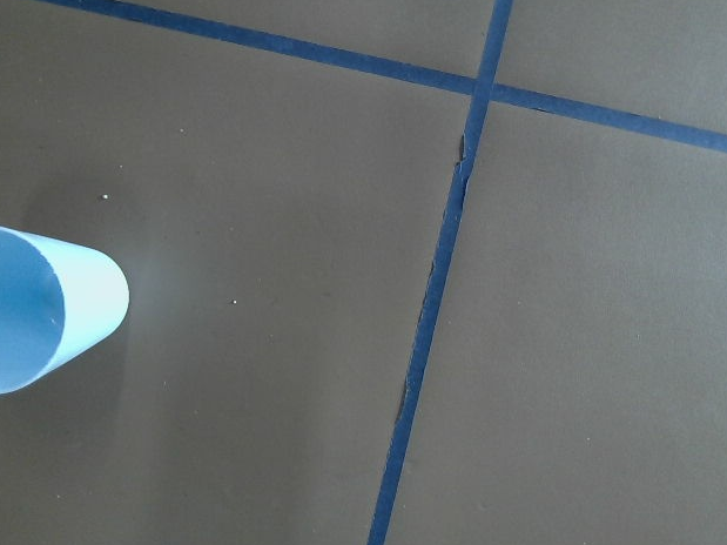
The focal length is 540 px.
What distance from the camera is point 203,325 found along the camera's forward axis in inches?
12.87

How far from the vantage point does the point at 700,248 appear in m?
0.315

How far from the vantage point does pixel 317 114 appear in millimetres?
319

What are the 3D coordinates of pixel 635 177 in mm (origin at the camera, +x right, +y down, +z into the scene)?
(159, -55, 314)

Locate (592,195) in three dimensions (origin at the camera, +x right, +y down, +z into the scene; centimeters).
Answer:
(13.4, -4.5, 31.6)

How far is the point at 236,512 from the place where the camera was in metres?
0.332

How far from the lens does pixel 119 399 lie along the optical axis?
0.331 m

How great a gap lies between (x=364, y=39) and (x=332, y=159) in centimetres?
7.2

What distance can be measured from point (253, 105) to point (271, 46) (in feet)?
0.117

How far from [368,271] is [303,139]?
87mm

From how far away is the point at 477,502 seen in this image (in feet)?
1.071

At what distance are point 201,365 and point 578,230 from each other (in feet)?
0.780

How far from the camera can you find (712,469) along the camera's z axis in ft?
1.053

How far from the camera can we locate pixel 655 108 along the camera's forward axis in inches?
12.28

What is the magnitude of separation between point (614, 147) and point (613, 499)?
0.686 feet

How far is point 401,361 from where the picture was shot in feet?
1.063

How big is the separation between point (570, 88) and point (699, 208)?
103 mm

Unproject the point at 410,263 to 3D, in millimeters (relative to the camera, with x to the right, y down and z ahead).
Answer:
(28, -5, 321)

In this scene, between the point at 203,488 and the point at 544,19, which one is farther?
the point at 203,488
